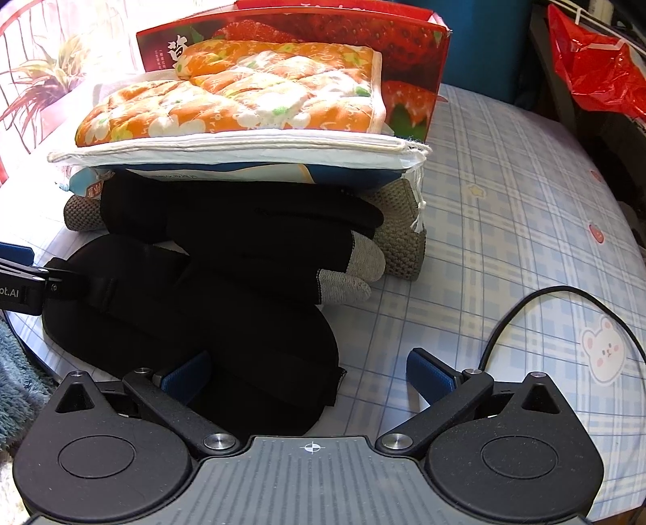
Depth difference? the surface at (x=67, y=332) vs. the surface at (x=303, y=404). Give it in centimeters.
Close to 2.2cm.
Which is more close to camera, the surface at (x=252, y=343) or the surface at (x=423, y=87)?
Going with the surface at (x=252, y=343).
Depth of the surface at (x=60, y=328) from the viewer in centimeters?
16.0cm.
does the camera sit more than 50cm from the surface at (x=427, y=208)
no
Estimate how far from the lens the surface at (x=565, y=277) is. Give it in centimeters.
18.1cm from the camera.
Please compute the straight-line distance between the surface at (x=252, y=343) and the surface at (x=67, y=332). Give it in centimeters.
Somewhere around 14.1cm.
Distance from the surface at (x=423, y=87) to the surface at (x=60, y=328) in centimeters?
It comes to 33.3cm.
